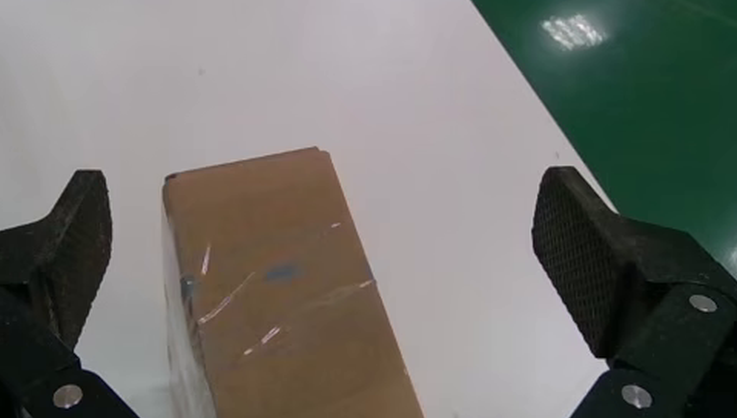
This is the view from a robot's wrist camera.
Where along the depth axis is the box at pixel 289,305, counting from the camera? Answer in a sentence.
The camera is 7.4 inches from the box at pixel 289,305.
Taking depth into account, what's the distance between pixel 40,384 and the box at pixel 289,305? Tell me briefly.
Roughly 4.3 inches.
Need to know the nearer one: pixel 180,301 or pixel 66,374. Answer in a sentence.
That's pixel 66,374.
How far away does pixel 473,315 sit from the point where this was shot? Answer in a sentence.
Pixel 473,315 sits about 17.5 inches away.
